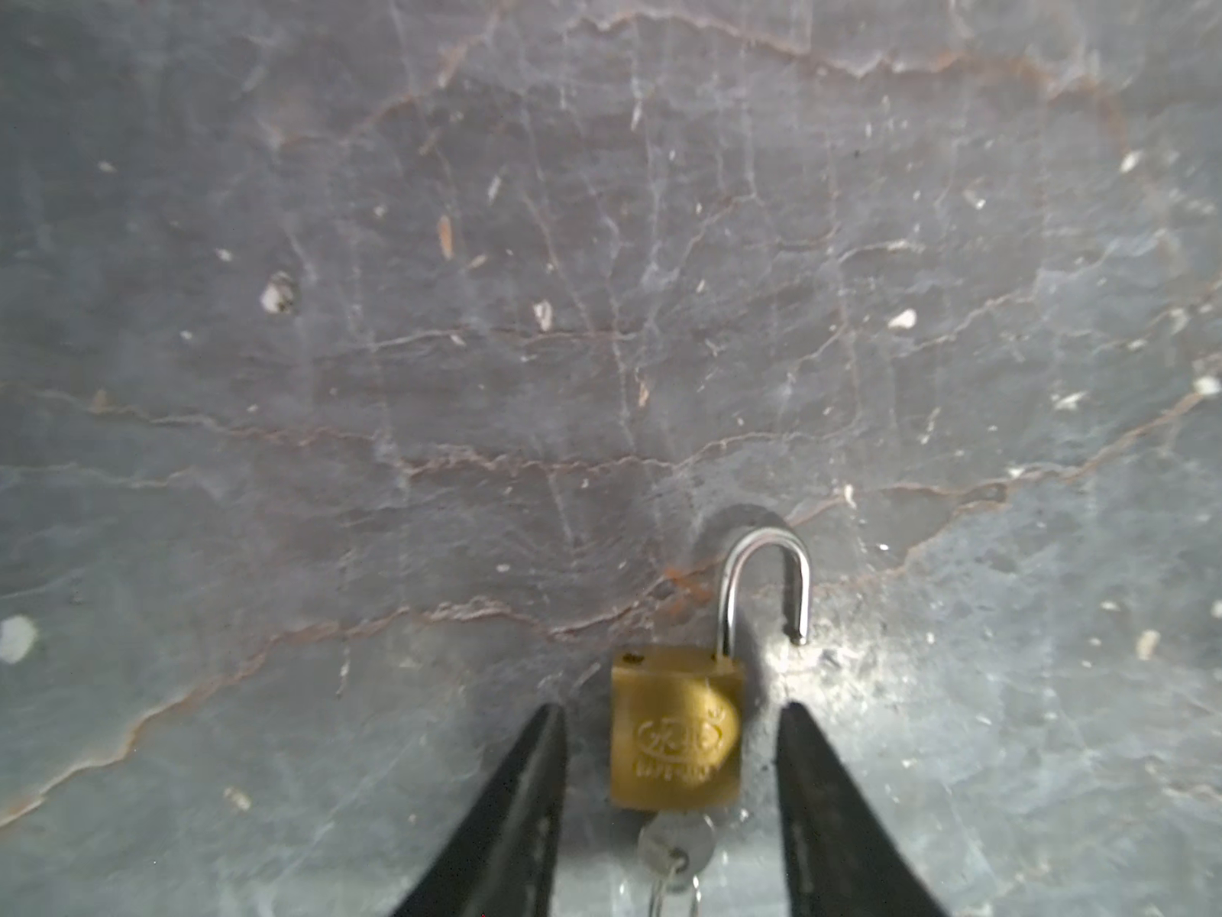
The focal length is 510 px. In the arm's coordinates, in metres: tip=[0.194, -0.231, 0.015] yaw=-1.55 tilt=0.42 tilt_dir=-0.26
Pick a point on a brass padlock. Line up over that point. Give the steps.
Brass padlock: at (672, 738)
Spot straight below the gripper: (661, 739)
Offset right in the image ~ 0.002 m
Offset up in the image ~ 0.001 m
Image right, in the arm's axes = (cos(yaw), sin(yaw)) = (cos(-1.55), sin(-1.55)) = (0.021, -1.000)
Image up, in the arm's axes = (-sin(yaw), cos(yaw)) = (1.000, 0.021)
Move = offset right * image right + offset up * image up = 0.002 * (0.021, -1.000) + 0.001 * (1.000, 0.021) = (0.001, -0.002) m
Goal = tip + move = (0.194, -0.231) + (0.001, -0.002) = (0.195, -0.233) m
Distance to move = sqrt(0.001**2 + (-0.002)**2) = 0.002 m
Lined up before the move (within 0.02 m)? 0.002 < 0.02, so yes
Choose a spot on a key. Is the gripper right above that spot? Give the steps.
Key: at (676, 845)
Spot straight below the gripper: (661, 739)
Offset right in the image ~ 0.004 m
Offset up in the image ~ -0.027 m
Image right, in the arm's axes = (cos(yaw), sin(yaw)) = (cos(-1.55), sin(-1.55)) = (0.021, -1.000)
Image up, in the arm's axes = (-sin(yaw), cos(yaw)) = (1.000, 0.021)
Move = offset right * image right + offset up * image up = 0.004 * (0.021, -1.000) + (-0.027) * (1.000, 0.021) = (-0.027, -0.005) m
Goal = tip + move = (0.194, -0.231) + (-0.027, -0.005) = (0.167, -0.236) m
Distance to move = sqrt((-0.027)**2 + (-0.005)**2) = 0.027 m
Lined up (within 0.02 m)? 0.027 >= 0.02, so no
